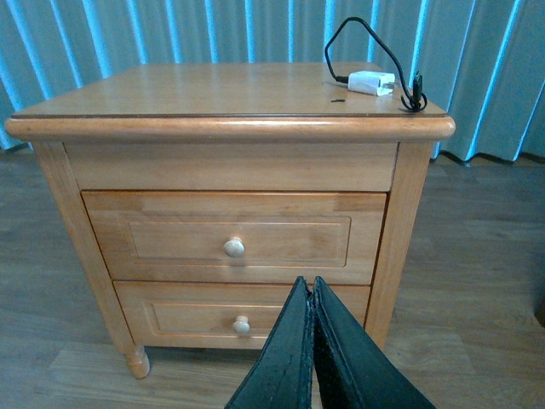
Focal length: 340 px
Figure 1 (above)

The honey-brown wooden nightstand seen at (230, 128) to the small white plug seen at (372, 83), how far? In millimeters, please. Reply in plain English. My estimate is 190 mm.
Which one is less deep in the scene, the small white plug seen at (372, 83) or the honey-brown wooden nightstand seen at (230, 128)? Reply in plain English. The honey-brown wooden nightstand is in front.
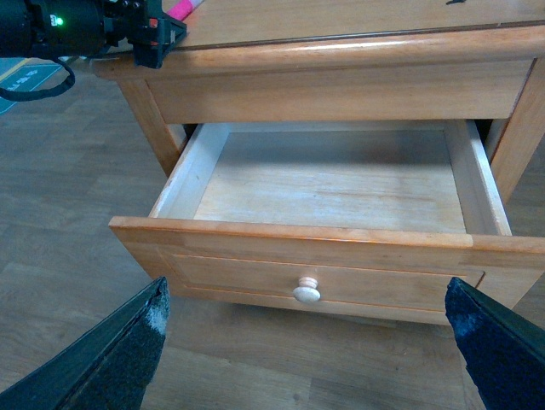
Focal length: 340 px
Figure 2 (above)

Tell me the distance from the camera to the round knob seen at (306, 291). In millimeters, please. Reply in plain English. That's 317 mm.
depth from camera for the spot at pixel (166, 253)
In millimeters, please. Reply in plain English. About 337 mm.
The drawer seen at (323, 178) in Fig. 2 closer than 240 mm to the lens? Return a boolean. False
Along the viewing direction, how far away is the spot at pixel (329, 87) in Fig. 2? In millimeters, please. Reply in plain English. That's 335 mm.
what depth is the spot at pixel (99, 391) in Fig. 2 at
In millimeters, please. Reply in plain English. Roughly 67 mm.
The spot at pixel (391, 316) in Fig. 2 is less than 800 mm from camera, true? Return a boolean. True
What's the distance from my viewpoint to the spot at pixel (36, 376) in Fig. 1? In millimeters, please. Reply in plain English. Looks like 634 mm.
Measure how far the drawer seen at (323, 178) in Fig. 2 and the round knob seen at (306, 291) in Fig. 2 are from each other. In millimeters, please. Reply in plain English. Close to 188 mm.
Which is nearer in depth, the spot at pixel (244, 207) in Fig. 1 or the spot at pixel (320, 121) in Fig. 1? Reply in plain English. The spot at pixel (320, 121) in Fig. 1 sits closer.
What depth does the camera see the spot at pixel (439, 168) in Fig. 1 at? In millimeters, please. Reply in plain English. 1385 mm from the camera.
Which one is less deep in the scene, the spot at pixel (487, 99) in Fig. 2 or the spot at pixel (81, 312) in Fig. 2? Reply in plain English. The spot at pixel (487, 99) in Fig. 2 is nearer the lens.
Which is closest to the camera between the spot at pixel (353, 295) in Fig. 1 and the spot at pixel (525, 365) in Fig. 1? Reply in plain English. The closer one is the spot at pixel (353, 295) in Fig. 1.
